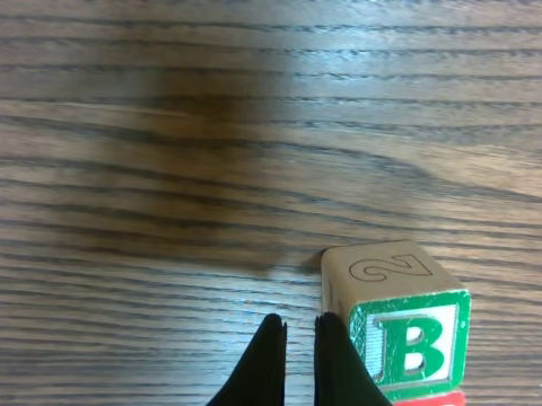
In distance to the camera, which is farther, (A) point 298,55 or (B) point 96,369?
(B) point 96,369

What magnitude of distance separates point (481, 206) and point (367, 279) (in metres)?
0.048

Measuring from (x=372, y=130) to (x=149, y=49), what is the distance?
2.41 inches

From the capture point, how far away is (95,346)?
4.49 inches

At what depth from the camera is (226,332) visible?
115 millimetres

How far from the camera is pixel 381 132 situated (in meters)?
0.101

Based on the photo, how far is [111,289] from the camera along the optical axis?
0.358 feet

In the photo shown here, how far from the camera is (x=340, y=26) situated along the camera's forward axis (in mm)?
93

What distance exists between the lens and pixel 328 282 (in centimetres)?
10.2

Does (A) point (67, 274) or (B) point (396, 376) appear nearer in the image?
(B) point (396, 376)

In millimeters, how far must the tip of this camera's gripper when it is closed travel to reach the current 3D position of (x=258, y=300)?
21

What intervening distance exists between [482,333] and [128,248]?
11.9cm

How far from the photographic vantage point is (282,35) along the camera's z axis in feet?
0.304

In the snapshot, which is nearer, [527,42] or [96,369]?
[527,42]

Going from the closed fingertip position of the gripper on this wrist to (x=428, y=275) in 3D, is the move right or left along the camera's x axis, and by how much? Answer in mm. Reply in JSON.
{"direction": "right", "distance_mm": 34}

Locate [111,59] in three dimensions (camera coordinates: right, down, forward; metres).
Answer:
(-0.039, -0.035, 0.092)

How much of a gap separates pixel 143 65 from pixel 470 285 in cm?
11.7

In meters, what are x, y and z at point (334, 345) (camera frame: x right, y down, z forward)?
(0.013, 0.029, 0.074)

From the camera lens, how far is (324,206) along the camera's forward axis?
0.106 m

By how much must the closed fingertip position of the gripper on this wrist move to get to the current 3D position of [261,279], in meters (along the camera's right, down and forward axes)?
(-0.008, -0.011, 0.016)

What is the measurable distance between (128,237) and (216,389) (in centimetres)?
5.9

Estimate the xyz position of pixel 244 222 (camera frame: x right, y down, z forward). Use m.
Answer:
(-0.007, 0.006, 0.106)

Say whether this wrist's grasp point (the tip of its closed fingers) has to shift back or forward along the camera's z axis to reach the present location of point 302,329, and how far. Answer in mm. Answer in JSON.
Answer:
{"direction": "forward", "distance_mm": 22}

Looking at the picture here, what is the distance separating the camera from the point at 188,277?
0.110 metres

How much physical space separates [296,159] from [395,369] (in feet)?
0.194
